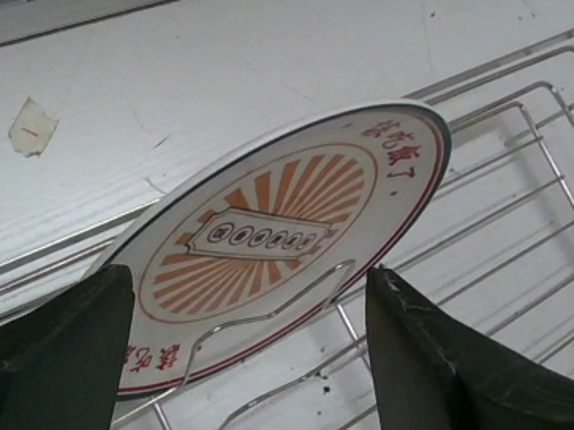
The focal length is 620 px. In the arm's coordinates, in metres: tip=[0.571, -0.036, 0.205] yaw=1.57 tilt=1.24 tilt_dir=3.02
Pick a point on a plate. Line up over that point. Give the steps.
Plate: at (245, 244)
Spot straight below the gripper: (158, 342)
Offset right in the image ≈ 0.026 m
Offset up in the image ≈ 0.035 m
Image right, in the arm's axes = (cos(yaw), sin(yaw)) = (cos(1.57), sin(1.57)) = (0.001, 1.000)
Image up, in the arm's axes = (-sin(yaw), cos(yaw)) = (-1.000, 0.001)
Move = offset right · image right + offset up · image up = 0.026 · (0.001, 1.000) + 0.035 · (-1.000, 0.001) = (-0.035, 0.026) m
Goal = tip + move = (0.571, -0.036) + (-0.035, 0.026) = (0.536, -0.010) m
Length of the move = √((-0.035)² + 0.026²) = 0.044 m
Already lined up (within 0.02 m)? 0.044 ≥ 0.02, so no
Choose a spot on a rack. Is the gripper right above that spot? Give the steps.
Rack: at (555, 241)
Spot straight below the gripper: (158, 342)
Offset right in the image ≈ 0.280 m
Offset up in the image ≈ 0.087 m
Image right, in the arm's axes = (cos(yaw), sin(yaw)) = (cos(1.57), sin(1.57)) = (0.001, 1.000)
Image up, in the arm's axes = (-sin(yaw), cos(yaw)) = (-1.000, 0.001)
Move = offset right · image right + offset up · image up = 0.280 · (0.001, 1.000) + 0.087 · (-1.000, 0.001) = (-0.087, 0.280) m
Goal = tip + move = (0.571, -0.036) + (-0.087, 0.280) = (0.484, 0.244) m
Length of the move = √((-0.087)² + 0.280²) = 0.293 m
Lined up (within 0.02 m)? 0.293 ≥ 0.02, so no
